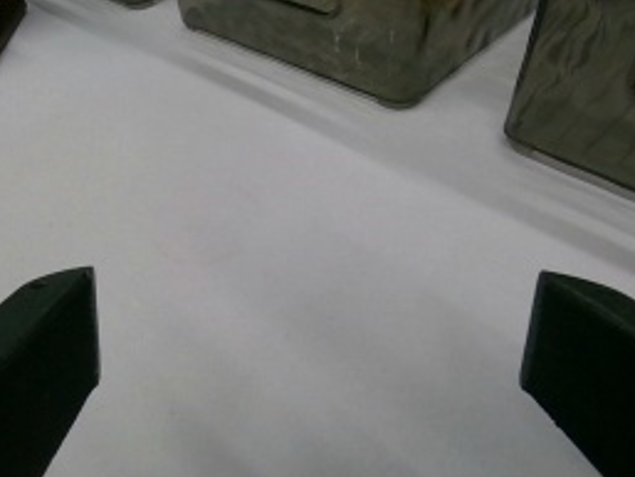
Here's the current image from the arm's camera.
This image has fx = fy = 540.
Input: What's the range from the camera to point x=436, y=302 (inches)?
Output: Around 6.3in.
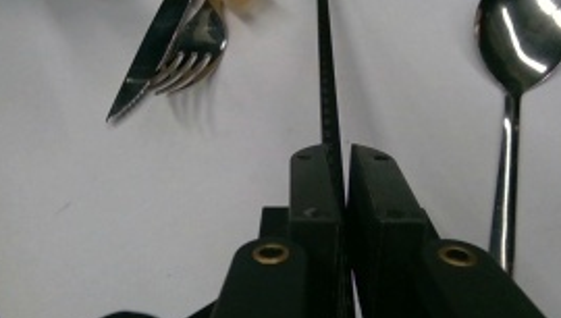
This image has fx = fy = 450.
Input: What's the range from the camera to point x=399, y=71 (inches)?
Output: Around 7.0in.
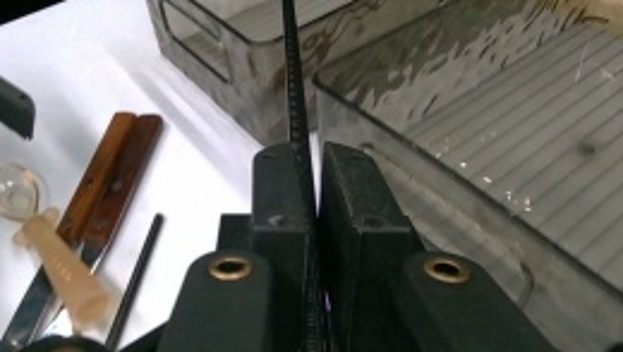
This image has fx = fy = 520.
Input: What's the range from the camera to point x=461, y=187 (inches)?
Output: Around 7.4in.
